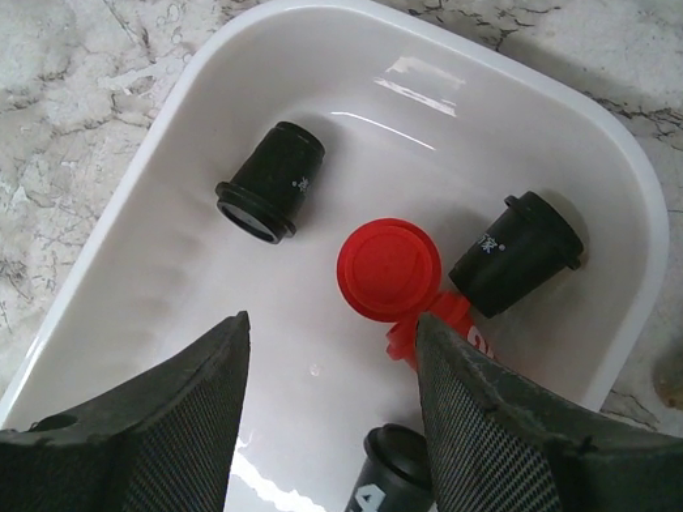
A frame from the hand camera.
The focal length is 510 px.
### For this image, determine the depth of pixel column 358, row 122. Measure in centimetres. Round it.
The camera is separated from pixel column 358, row 122 by 22 centimetres.

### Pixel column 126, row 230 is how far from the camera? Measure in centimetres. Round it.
Pixel column 126, row 230 has a depth from the camera of 18 centimetres.

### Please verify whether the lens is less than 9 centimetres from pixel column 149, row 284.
No

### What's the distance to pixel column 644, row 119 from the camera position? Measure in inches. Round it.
Relative to the camera, pixel column 644, row 119 sits at a depth of 8 inches.

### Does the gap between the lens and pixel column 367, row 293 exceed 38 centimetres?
No

